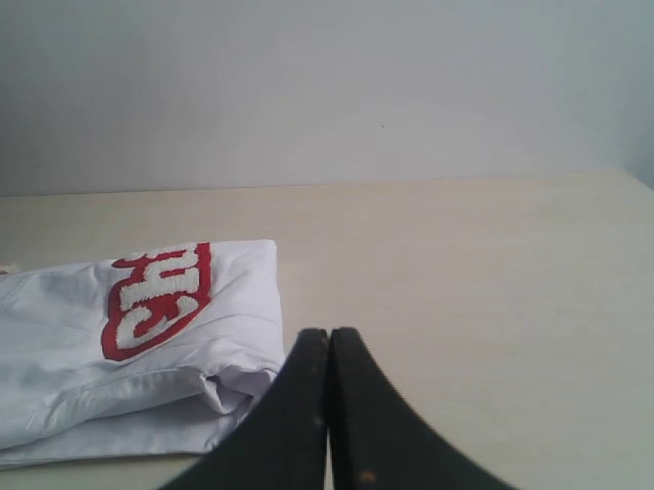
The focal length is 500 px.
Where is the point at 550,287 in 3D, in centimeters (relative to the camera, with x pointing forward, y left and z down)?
(47.0, -20.8, 5.8)

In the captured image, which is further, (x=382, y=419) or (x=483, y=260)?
(x=483, y=260)

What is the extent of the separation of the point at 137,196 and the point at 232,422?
1.392ft

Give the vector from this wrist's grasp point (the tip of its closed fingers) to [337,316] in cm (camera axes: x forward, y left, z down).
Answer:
(32.0, -0.9, 4.7)

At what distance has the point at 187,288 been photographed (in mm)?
409

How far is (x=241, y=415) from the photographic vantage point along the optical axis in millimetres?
333

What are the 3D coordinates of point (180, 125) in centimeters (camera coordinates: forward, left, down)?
(64.2, 18.5, -12.7)

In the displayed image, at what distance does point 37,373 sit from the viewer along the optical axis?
0.342m

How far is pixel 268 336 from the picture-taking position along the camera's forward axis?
14.98 inches

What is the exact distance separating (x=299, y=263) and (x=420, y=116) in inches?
10.43

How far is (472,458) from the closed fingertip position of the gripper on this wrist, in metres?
0.244

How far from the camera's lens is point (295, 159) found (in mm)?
671

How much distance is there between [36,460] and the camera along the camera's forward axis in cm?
31.1

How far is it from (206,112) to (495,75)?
0.359 metres

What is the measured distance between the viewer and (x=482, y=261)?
1.672ft

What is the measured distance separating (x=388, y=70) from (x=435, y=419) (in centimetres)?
41.7

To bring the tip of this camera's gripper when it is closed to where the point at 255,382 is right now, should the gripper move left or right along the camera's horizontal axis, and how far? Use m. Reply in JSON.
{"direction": "left", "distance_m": 0.048}

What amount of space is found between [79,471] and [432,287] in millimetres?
313

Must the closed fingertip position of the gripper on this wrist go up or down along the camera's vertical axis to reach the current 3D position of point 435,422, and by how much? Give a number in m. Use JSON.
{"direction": "down", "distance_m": 0.099}

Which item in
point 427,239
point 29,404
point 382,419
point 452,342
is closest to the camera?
point 382,419

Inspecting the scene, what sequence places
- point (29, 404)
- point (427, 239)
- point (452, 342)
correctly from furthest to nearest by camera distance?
point (427, 239) → point (452, 342) → point (29, 404)

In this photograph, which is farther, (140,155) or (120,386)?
(140,155)

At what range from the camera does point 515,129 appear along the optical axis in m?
0.656

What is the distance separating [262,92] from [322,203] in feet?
0.513

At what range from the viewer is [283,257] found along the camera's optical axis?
0.526 meters

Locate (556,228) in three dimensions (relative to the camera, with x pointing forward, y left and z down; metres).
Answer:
(0.565, -0.257, 0.004)
